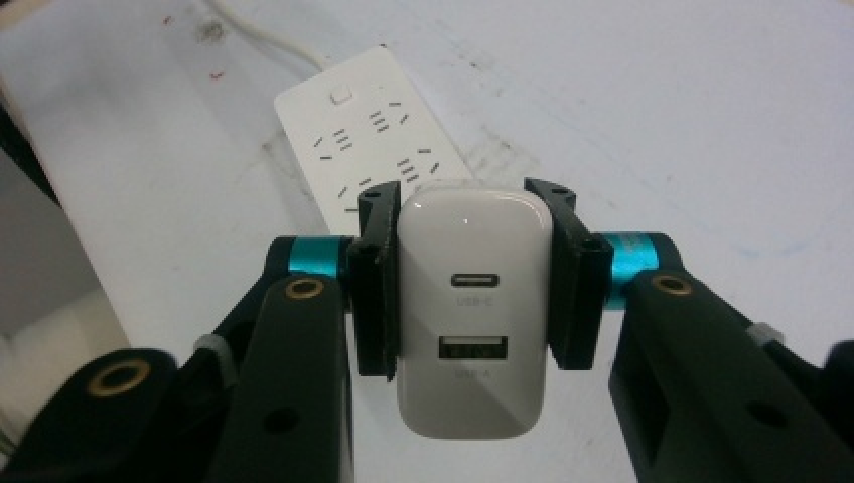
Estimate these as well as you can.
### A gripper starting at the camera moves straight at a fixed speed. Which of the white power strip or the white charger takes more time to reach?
The white power strip.

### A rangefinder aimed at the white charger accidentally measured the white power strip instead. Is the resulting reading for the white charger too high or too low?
Too high.

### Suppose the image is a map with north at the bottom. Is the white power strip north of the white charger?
No.

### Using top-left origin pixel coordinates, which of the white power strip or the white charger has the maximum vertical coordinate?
The white charger.

